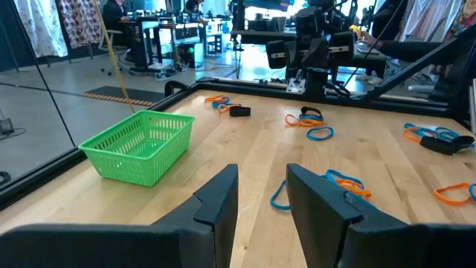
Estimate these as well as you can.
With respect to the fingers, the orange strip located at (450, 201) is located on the right.
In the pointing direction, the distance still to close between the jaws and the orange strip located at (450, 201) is 18.6 centimeters.
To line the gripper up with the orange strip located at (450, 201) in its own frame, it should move 28.3 centimeters right and 14.3 centimeters down.
